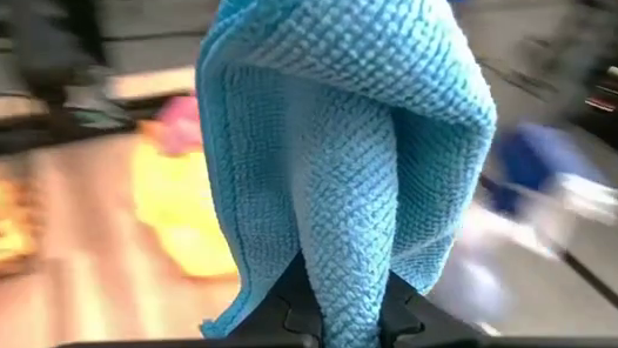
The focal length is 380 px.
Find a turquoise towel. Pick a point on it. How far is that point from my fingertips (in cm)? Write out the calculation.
Where the fingertips would meet: at (336, 261), depth ≈ 10.9 cm
Turquoise towel: at (347, 107), depth ≈ 7.9 cm
Ahead = object depth − fingertip depth = 7.9 − 10.9 = -3.0 cm
Right of the fingertips ≈ -0.1 cm
Down from the fingertips ≈ -3.7 cm
Total distance = √(ahead² + right² + down²) = √((-3.0)² + (-0.1)² + (-3.7)²) = 4.8 cm
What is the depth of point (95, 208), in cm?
51.3
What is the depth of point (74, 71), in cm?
53.3
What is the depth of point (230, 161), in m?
0.108
